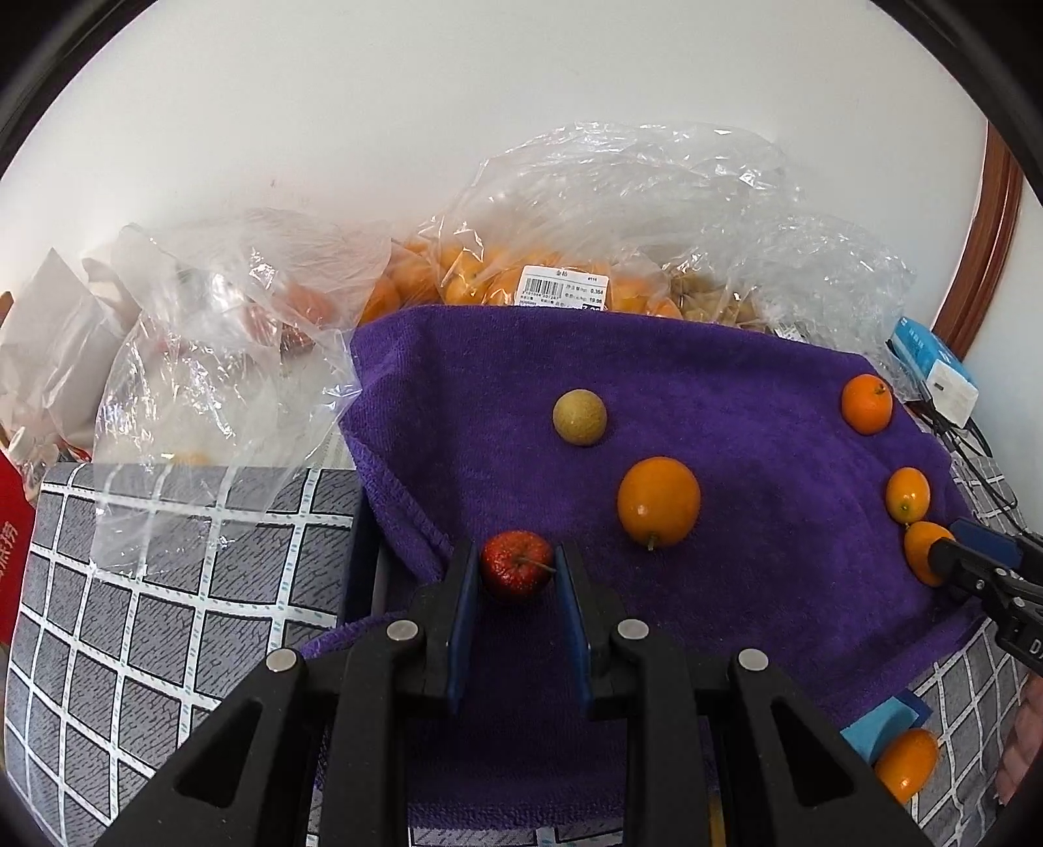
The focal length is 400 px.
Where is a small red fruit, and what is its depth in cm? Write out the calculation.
Pixel: (515, 557)
Edges: (517, 530), (517, 601)
Span in the image = 601 − 530 = 71 px
Physical span ≈ 2.2 cm
Depth = focal length × physical span / span in the image = 400 × 2.2 / 71 = 12.4 cm
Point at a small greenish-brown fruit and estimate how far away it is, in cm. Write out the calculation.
Pixel: (581, 419)
Edges: (579, 389), (579, 445)
Span in the image = 445 − 389 = 56 px
Physical span ≈ 2.4 cm
Depth = focal length × physical span / span in the image = 400 × 2.4 / 56 = 17.1 cm
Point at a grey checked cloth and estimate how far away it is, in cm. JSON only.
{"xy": [229, 610], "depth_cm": 11.3}
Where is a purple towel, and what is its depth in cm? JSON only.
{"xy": [791, 565], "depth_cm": 13.6}
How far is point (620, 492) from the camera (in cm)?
13.8
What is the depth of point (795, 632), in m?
0.115
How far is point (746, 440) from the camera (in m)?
0.188
